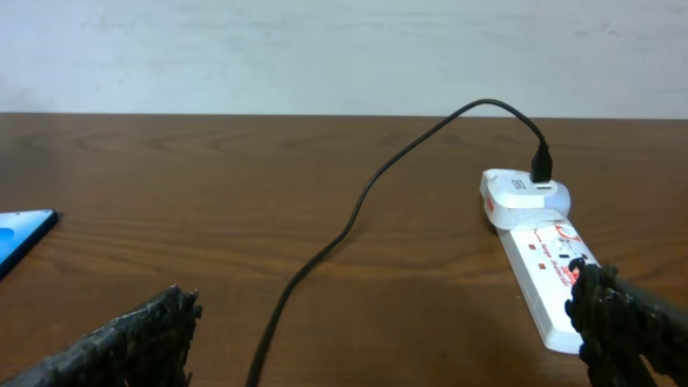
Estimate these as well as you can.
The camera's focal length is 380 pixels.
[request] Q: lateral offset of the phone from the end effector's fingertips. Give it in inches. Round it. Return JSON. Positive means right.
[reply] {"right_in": -13}
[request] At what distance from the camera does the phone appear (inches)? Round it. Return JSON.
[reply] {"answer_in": 14}
